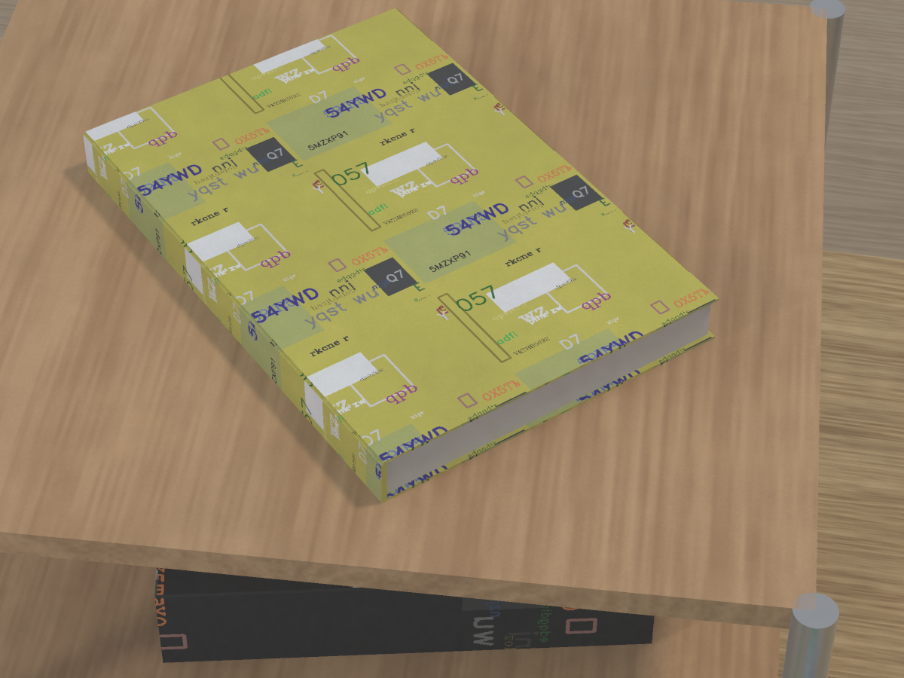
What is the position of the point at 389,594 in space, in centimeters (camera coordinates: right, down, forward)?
(-2.3, 9.2, 86.9)

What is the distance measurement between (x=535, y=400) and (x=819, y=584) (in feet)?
1.231

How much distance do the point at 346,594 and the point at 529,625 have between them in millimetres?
70

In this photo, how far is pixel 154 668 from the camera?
2.914 feet

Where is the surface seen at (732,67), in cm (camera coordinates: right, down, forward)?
(10.7, -10.4, 92.1)

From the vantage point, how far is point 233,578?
869mm

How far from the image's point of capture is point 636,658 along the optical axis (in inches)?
35.13

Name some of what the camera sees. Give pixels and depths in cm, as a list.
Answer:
- book (397, 248): 81.8 cm

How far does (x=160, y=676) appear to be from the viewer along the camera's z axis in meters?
0.885

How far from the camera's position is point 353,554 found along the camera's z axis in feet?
2.443

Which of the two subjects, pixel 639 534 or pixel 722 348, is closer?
pixel 639 534

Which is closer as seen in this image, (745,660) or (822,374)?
(745,660)

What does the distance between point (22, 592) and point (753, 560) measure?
308mm

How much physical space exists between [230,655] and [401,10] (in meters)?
0.259

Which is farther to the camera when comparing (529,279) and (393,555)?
(529,279)

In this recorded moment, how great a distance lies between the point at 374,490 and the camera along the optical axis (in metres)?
0.761

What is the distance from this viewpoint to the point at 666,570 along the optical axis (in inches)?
29.14

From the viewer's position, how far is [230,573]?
2.463 feet
